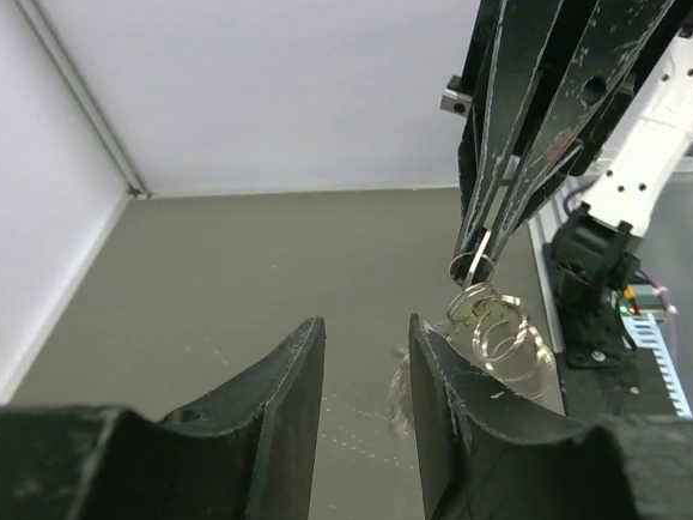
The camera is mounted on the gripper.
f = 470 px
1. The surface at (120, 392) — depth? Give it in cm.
61.1 centimetres
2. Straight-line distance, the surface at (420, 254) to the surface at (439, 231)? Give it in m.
0.056 metres
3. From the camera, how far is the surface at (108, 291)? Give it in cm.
73.7 centimetres
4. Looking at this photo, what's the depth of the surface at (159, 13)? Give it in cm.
69.5 centimetres
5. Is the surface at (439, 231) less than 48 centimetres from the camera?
nope
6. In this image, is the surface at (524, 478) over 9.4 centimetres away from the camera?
nope
